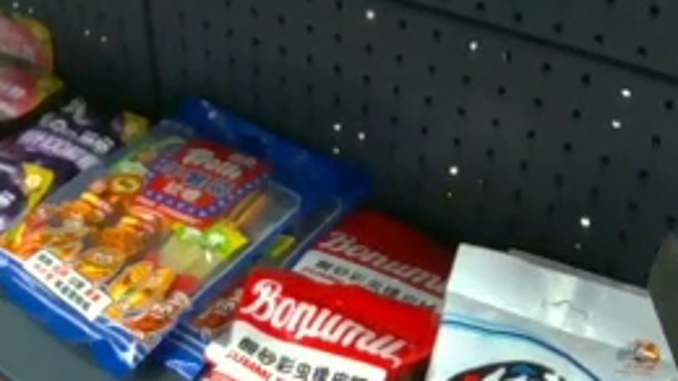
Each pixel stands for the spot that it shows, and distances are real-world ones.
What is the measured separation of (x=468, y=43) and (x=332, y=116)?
12.9cm

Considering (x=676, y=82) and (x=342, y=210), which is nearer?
(x=676, y=82)

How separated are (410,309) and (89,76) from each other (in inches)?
16.22

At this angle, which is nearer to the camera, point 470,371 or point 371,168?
point 470,371

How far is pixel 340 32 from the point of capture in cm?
61.2

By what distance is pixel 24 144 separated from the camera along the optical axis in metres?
0.698

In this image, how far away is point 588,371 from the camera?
0.486 metres

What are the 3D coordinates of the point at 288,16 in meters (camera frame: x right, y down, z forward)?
(-0.037, -0.121, 0.629)

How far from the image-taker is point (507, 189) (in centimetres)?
60.7

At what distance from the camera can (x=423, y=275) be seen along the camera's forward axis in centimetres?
59.3

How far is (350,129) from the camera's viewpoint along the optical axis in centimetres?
65.4

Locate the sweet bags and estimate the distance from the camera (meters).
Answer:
(160,215), 0.602 meters

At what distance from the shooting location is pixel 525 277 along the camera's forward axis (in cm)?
51.9

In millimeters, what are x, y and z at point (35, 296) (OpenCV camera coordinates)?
(-200, 70, 546)

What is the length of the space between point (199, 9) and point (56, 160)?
0.538 feet

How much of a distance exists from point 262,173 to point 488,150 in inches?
6.44

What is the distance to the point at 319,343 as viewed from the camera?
1.641 ft
